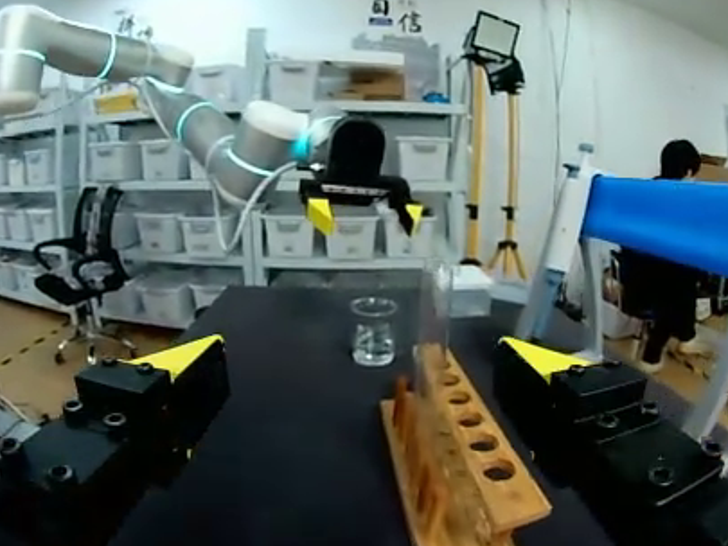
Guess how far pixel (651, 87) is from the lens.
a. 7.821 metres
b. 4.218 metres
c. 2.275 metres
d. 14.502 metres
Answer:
c
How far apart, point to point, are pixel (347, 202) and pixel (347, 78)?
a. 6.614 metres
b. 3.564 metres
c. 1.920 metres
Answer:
c
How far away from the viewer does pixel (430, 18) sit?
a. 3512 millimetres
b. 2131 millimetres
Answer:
b
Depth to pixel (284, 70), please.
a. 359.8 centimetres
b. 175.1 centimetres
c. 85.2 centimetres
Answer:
b
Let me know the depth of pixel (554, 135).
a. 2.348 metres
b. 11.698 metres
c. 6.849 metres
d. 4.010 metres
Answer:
a
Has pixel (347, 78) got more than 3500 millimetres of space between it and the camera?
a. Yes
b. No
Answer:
b
